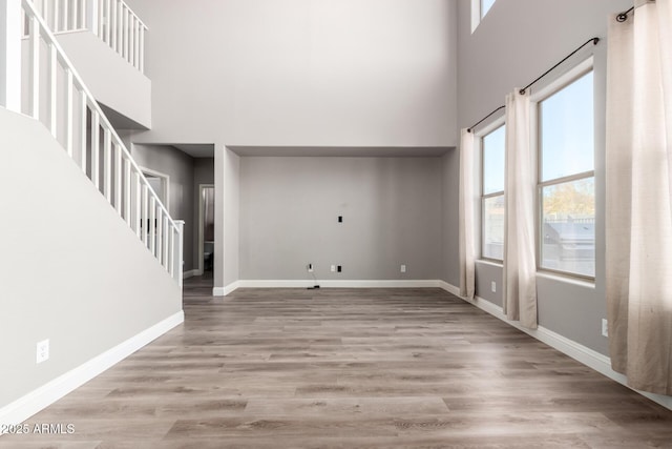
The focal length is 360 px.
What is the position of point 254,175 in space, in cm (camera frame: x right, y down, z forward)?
(-146, -89, 649)

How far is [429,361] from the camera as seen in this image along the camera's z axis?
2879 mm

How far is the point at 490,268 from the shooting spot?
15.1 feet

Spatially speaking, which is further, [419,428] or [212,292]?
[212,292]

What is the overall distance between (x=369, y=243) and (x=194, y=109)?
3.63 meters

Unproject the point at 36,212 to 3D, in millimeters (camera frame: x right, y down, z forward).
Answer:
(-1728, -67, 2078)

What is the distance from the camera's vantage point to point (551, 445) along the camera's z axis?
1.78 metres

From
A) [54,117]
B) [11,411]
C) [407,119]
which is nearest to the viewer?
[11,411]

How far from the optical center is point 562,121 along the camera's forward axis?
3.35m

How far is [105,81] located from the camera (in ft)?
14.8

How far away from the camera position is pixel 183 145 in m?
6.00

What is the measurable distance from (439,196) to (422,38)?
8.63 ft

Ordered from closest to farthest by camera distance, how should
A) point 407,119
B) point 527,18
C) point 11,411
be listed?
point 11,411, point 527,18, point 407,119

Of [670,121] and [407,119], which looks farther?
[407,119]

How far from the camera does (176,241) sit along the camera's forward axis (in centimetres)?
417

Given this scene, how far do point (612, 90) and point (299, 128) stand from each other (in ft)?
13.6

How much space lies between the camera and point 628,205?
7.43 ft

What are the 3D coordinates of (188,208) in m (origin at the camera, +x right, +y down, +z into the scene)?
(-3.21, -0.34, 7.84)

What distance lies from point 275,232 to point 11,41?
468cm

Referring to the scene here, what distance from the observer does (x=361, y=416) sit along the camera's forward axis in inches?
80.1

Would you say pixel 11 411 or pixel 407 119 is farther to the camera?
pixel 407 119

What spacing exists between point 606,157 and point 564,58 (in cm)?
118

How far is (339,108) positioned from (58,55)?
3.84 meters
